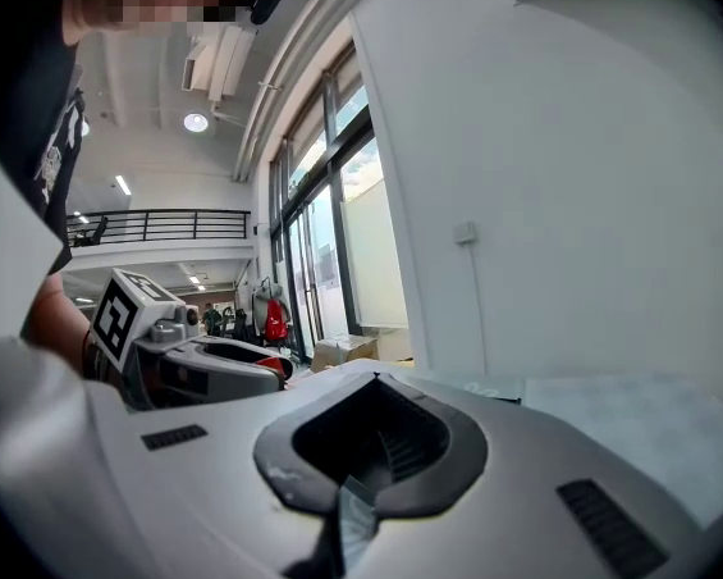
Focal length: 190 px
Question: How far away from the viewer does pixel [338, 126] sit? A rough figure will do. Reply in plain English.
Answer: That's 198 centimetres.

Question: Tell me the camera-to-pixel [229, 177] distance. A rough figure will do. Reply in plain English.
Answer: Its depth is about 446 centimetres.

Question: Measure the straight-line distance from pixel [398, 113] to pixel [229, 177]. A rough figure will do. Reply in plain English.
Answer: Close to 573 centimetres.

